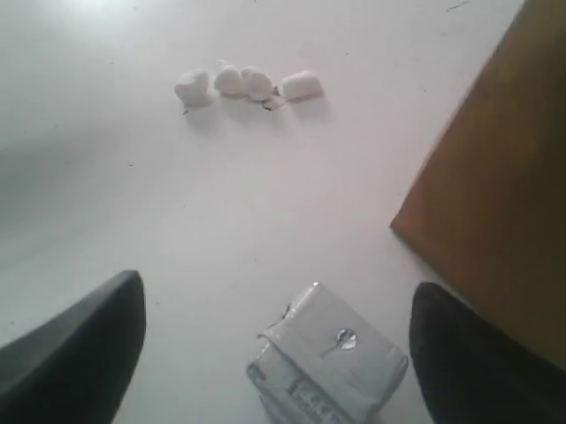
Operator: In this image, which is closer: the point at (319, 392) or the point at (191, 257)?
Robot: That would be the point at (319, 392).
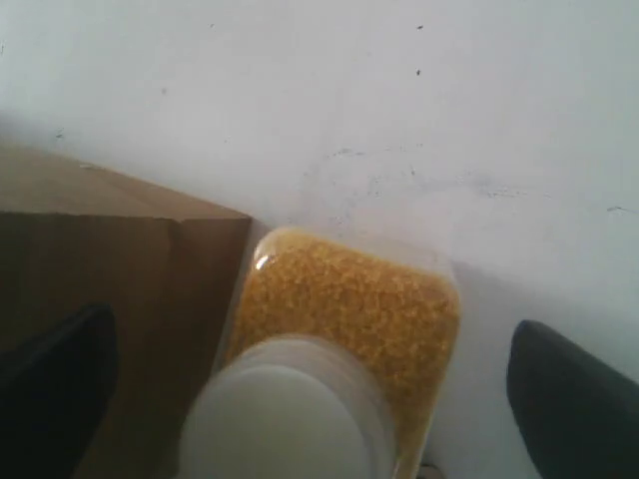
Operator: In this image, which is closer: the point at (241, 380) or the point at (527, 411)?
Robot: That would be the point at (241, 380).
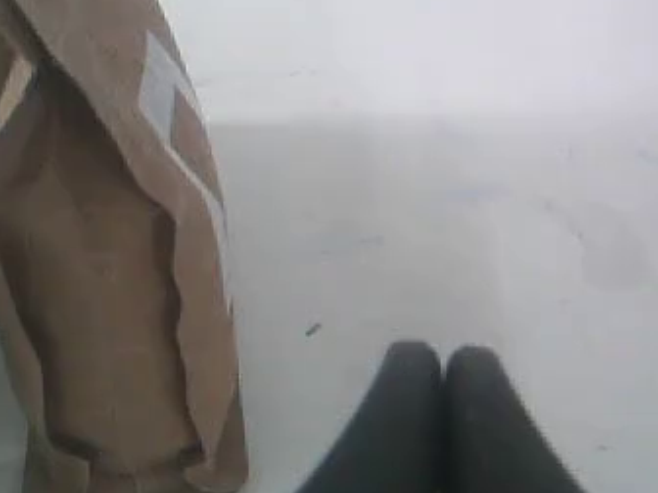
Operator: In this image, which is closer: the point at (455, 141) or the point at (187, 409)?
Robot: That would be the point at (187, 409).
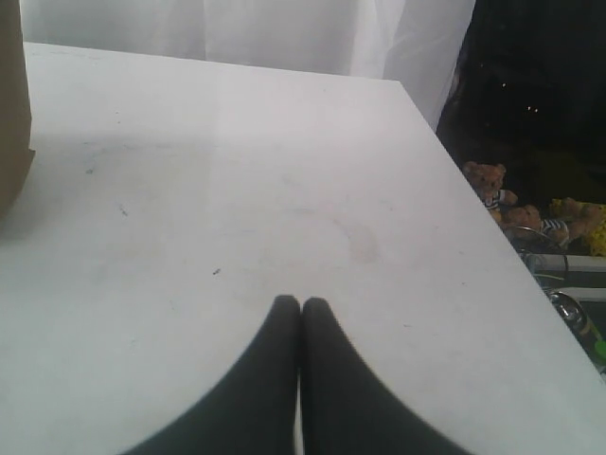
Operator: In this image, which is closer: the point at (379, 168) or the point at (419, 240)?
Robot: That would be the point at (419, 240).
